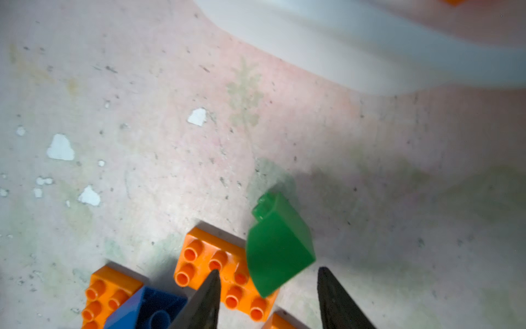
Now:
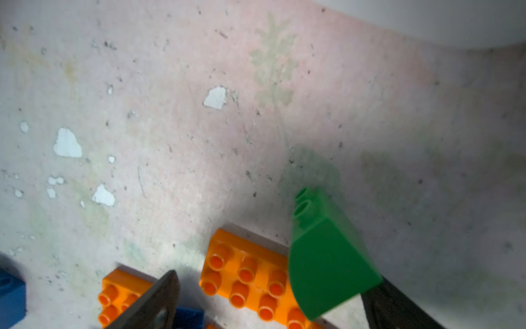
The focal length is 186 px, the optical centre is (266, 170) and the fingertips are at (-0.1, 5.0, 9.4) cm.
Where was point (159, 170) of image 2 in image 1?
[145, 174]
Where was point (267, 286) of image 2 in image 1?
[233, 277]
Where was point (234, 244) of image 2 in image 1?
[207, 240]
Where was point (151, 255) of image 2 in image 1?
[130, 253]
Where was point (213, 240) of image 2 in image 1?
[188, 236]
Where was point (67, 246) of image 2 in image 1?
[46, 245]
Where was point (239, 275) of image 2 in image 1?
[209, 266]
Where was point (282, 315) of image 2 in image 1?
[246, 304]
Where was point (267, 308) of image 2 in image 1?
[232, 297]
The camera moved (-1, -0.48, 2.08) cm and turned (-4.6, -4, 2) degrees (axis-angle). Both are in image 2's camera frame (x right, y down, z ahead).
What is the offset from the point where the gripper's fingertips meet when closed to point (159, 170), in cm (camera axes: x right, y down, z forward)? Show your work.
Match in image 1: (145, 174)
Lens distortion: small
With the camera's turn undone = (145, 174) rotated by (4.6, 4, -2) degrees = (163, 163)
Shift in y = 163 - 170 = -7 px, too small to triangulate
Depth by eye ≈ 10.3 cm
Right of the camera = (x - centre x) * depth / focal length = (159 - 266) * 10.3 / 186 = -5.9 cm
Down from the camera = (y - centre y) * depth / focal length = (170 - 170) * 10.3 / 186 = 0.0 cm
From the fingertips = (right, down, depth) - fingertips = (-5.9, 0.0, 10.3) - (-0.1, 5.0, 9.4) = (-5.8, -5.0, 0.9) cm
Between the fingers? no
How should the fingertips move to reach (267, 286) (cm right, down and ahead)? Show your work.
Match in image 1: (233, 277)
Lens distortion: small
With the camera's turn undone = (233, 277) rotated by (4.6, 4, -2) degrees = (251, 258)
Shift in y = 258 - 286 = -28 px
Pixels from centre = 258 - 170 = 88 px
Depth = (focal length * move down - pixels from centre * move ahead) / shift = (186 * (-0.48) - 88 * 2.08) / (-28) = (-89.28 - 183.04) / (-28) = -272.32 / (-28) = 9.7 cm
Right of the camera ≈ 0.0 cm
Down from the camera ≈ 5.6 cm
From the fingertips = (right, down, depth) - fingertips = (0.0, 5.6, 9.7) - (-0.1, 5.0, 9.4) = (0.1, 0.6, 0.3) cm
Between the fingers? yes
